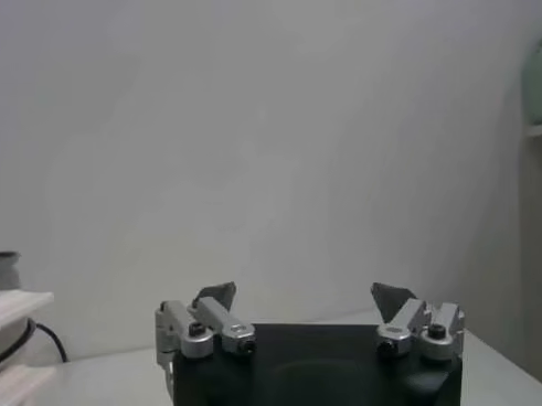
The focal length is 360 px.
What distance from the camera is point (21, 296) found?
280 mm

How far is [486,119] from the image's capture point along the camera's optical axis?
627 mm

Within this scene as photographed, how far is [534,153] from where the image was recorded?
63.6 centimetres

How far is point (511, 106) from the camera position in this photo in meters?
0.63

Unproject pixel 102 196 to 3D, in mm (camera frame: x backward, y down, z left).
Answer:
(-611, -10, 279)

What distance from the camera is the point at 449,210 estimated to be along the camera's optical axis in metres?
0.63

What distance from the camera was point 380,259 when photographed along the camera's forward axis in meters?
0.63

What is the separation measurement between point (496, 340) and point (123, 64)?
822 mm

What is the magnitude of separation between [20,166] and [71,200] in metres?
0.10

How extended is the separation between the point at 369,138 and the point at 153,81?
0.37 meters

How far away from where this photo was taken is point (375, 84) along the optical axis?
0.61 meters

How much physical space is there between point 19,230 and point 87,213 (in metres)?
0.12

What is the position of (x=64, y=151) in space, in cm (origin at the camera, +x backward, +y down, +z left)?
(-60.7, -8.4, 33.8)

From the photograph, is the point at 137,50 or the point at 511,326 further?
the point at 511,326

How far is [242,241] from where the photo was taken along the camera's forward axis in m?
0.62

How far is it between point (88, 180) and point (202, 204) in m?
0.19

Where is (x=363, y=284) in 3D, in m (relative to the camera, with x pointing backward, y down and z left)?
(-0.631, 0.143, -0.165)

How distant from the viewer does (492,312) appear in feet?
2.13

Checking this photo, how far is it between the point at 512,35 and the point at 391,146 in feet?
0.98
